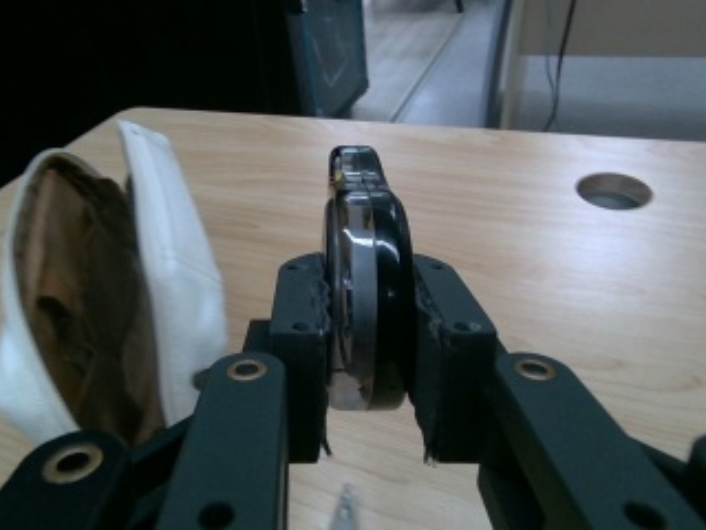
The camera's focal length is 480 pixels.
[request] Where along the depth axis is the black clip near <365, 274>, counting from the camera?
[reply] 8.9 cm
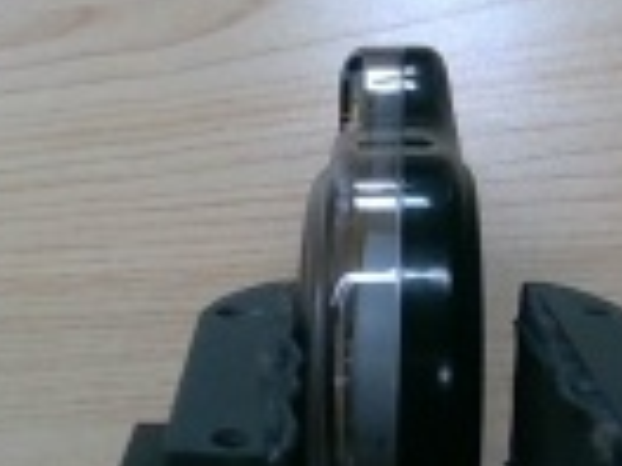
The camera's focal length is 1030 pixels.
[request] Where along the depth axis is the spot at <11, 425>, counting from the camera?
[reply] 14.0 cm
